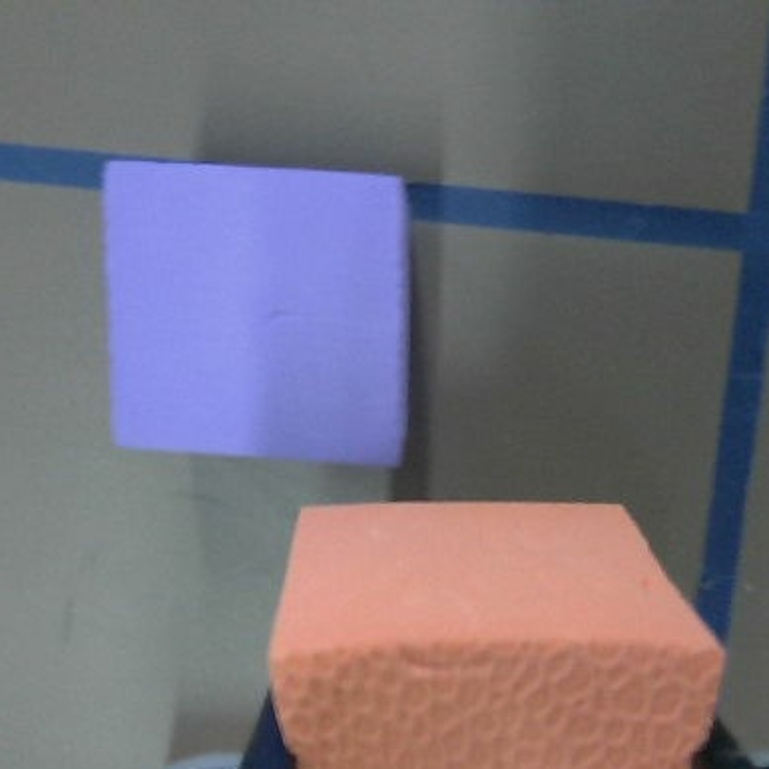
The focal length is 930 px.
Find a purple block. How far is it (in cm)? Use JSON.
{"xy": [257, 279], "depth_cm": 19.9}
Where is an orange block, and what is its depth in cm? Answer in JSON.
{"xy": [497, 672], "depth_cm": 12.0}
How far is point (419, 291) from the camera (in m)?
0.239
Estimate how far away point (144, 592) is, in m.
0.253
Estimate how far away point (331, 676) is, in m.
0.120
